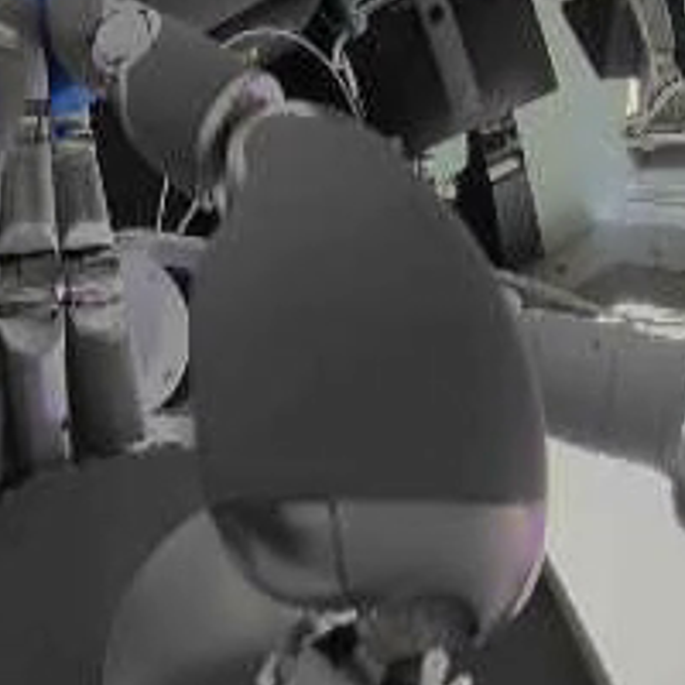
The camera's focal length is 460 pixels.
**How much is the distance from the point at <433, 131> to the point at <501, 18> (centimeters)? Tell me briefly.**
They're about 28.8 centimetres apart.

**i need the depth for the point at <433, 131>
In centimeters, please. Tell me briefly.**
Close to 117.8 centimetres.

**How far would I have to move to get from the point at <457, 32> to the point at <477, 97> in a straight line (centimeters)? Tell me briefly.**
13.7 centimetres or so.

